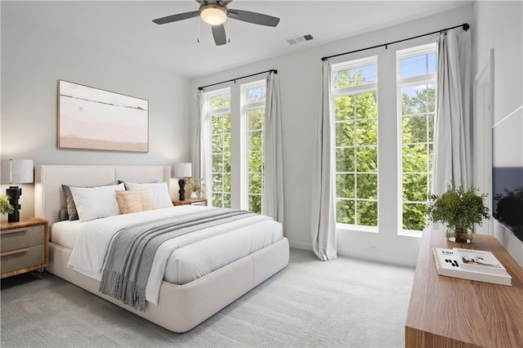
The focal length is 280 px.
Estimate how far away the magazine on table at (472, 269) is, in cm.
135.6
